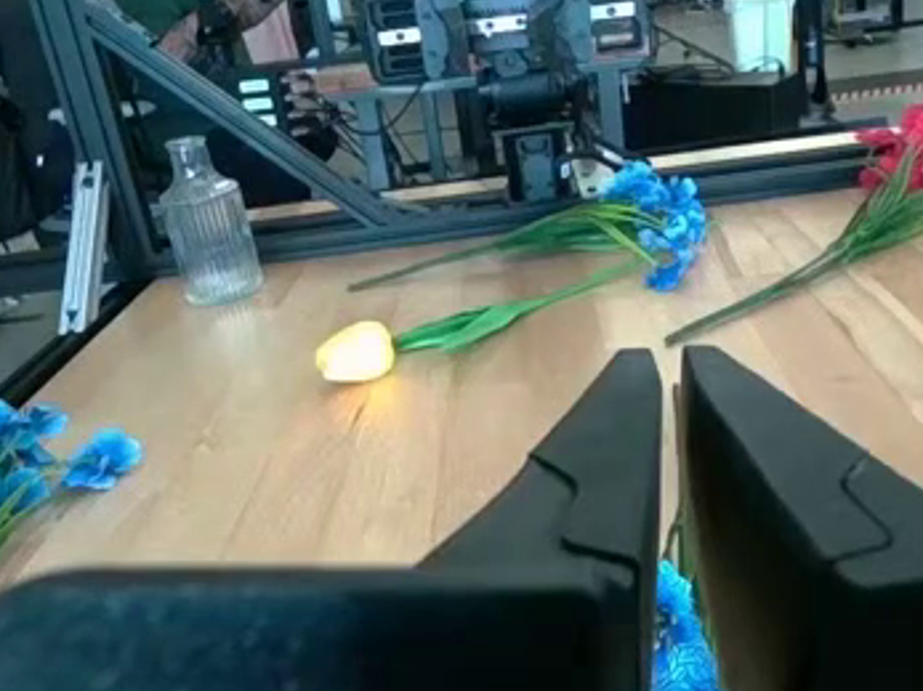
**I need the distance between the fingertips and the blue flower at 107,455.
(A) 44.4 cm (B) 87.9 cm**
(A) 44.4 cm

